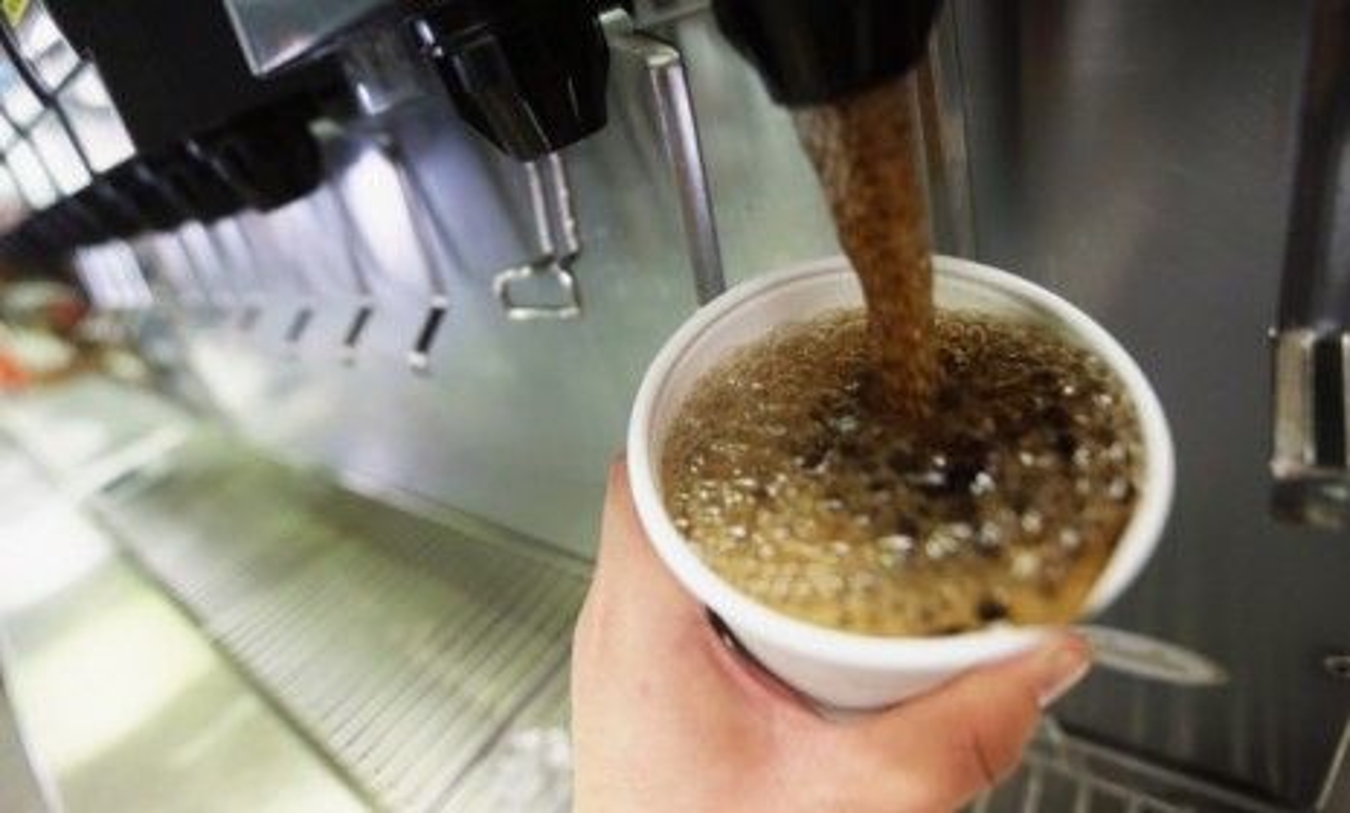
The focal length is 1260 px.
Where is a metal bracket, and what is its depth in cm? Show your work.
Location: (677, 149)
Opposite edges: (622, 13), (721, 291)
Size in the image = √((721 − 622)² + (291 − 13)²) = 295 px
True size ≈ 7.2 cm
Depth = focal length × true size / size in the image = 1260 × 7.2 / 295 = 30.8 cm
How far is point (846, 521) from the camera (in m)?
0.20
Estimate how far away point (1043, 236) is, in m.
0.28
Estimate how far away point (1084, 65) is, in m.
0.26
